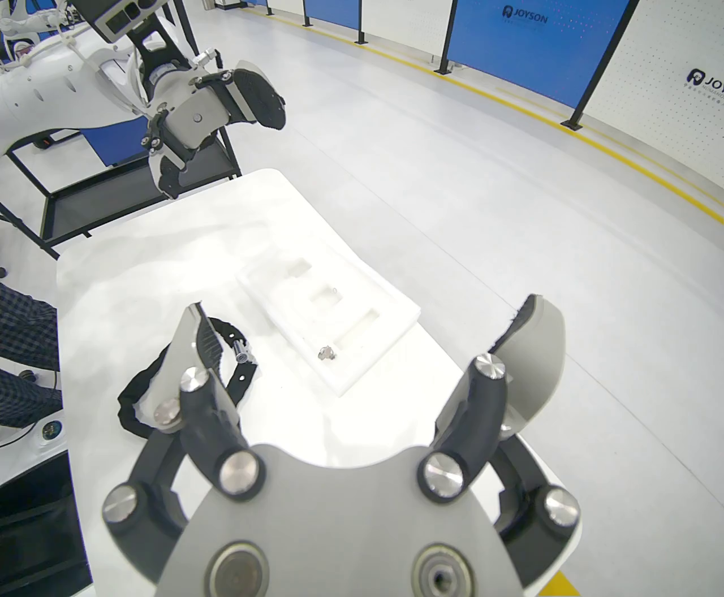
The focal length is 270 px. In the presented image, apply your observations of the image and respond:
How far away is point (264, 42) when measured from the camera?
2948mm

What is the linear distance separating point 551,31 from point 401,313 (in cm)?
257.7

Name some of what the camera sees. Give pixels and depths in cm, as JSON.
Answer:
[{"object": "key", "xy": [326, 353], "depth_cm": 44.8}]

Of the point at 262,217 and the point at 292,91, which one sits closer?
the point at 262,217

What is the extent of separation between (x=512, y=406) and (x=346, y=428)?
37.9 cm

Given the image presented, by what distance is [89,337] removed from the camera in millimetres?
493

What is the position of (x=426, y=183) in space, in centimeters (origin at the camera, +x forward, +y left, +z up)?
(163.4, -45.5, 65.7)

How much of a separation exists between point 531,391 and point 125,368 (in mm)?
600

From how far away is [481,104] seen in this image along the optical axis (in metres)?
2.17

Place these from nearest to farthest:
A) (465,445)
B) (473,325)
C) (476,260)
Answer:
(465,445), (473,325), (476,260)

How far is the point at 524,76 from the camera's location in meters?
1.97

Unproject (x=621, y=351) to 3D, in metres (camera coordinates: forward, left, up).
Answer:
(1.100, -1.185, -0.265)

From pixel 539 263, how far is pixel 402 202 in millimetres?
796

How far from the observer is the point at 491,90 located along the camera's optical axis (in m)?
2.21

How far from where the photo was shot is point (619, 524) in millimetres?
773

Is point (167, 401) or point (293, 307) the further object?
point (293, 307)

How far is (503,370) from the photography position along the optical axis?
8.1 centimetres

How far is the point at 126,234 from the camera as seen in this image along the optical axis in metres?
0.64
